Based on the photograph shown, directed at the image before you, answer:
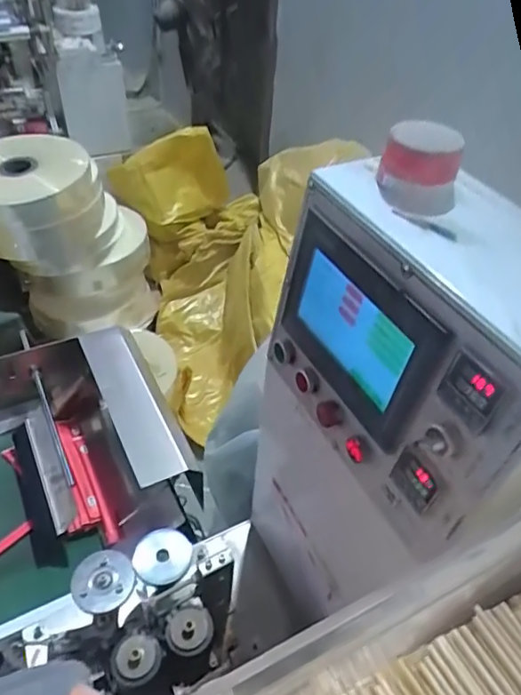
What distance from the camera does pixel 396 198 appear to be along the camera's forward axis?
0.483 metres

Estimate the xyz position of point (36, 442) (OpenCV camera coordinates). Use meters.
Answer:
(-0.413, 0.175, 1.003)

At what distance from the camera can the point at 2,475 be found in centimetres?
104.8

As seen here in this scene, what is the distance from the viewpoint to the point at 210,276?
2100 millimetres

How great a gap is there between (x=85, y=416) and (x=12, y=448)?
14.8cm

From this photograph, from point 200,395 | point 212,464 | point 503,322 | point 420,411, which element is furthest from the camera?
point 200,395

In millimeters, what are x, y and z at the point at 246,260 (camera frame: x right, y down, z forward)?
(-52, -327, 2051)

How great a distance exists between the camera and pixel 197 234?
2.003 m

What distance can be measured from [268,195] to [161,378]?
85.4 cm

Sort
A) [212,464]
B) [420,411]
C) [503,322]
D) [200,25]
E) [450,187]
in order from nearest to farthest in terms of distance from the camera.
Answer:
[503,322]
[420,411]
[450,187]
[212,464]
[200,25]

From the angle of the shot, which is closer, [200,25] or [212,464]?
[212,464]

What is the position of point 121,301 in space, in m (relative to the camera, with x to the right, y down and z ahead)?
(-0.491, -0.162, 1.918)

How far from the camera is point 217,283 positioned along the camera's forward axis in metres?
2.124

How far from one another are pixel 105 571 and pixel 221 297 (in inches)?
56.83

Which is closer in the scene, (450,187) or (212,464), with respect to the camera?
(450,187)

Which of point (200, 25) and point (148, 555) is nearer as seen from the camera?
point (148, 555)

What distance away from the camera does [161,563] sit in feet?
2.629

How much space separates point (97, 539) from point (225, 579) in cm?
29.9

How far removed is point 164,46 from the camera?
2.393m

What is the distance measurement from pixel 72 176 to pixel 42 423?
85.8 centimetres

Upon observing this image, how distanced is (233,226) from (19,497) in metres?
1.299

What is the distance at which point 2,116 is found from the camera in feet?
6.709

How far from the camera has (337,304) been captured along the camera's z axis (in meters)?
0.526
